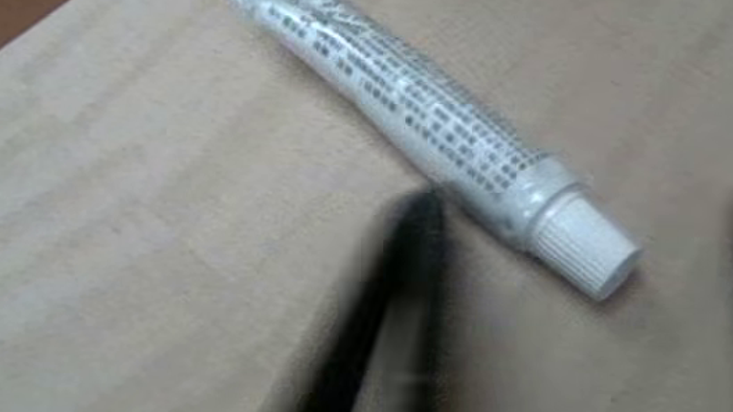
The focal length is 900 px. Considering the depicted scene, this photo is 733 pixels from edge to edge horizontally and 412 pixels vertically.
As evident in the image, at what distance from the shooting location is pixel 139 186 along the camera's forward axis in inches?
6.35

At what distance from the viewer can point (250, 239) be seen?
0.500 feet

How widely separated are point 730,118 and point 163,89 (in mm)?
102

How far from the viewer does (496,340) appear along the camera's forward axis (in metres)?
0.138

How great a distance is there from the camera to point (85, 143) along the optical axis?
0.167 metres

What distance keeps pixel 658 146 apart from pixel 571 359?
4.2 cm

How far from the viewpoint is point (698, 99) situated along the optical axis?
0.498ft

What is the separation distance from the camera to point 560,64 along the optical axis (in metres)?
0.160

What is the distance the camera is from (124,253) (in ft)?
0.510

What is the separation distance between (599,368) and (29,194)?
0.101m

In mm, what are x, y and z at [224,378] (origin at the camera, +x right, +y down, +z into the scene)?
(-21, 27, 142)

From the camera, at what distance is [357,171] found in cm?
15.5

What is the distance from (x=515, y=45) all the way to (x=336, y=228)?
4.8 centimetres

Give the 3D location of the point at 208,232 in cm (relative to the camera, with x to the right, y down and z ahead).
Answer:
(-2.5, 0.5, 15.5)

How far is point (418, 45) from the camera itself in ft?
0.547

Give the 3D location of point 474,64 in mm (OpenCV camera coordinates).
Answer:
(20, -26, 163)
